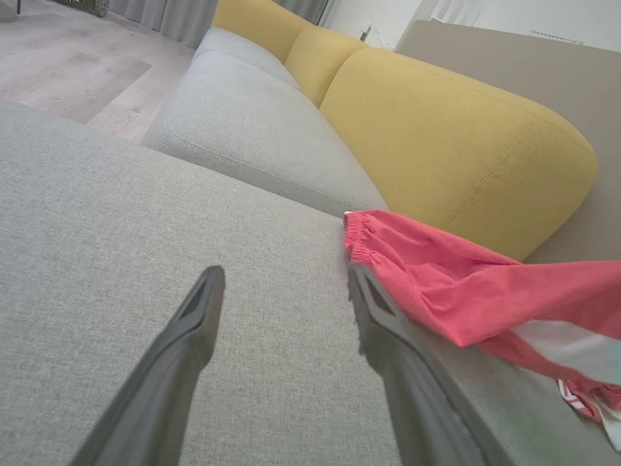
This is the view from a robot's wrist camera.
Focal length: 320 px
Q1. Can you estimate how far the surface at x=86, y=242 is from the surface at x=321, y=100?
A1. Approximately 159.3 centimeters

Q2. I'm trying to tell which is farther from the camera, the surface at x=498, y=72 or the surface at x=575, y=373.
A2. The surface at x=498, y=72

Q3. Which one is less deep in the scene, the surface at x=96, y=360 or the surface at x=86, y=242?
A3. The surface at x=96, y=360

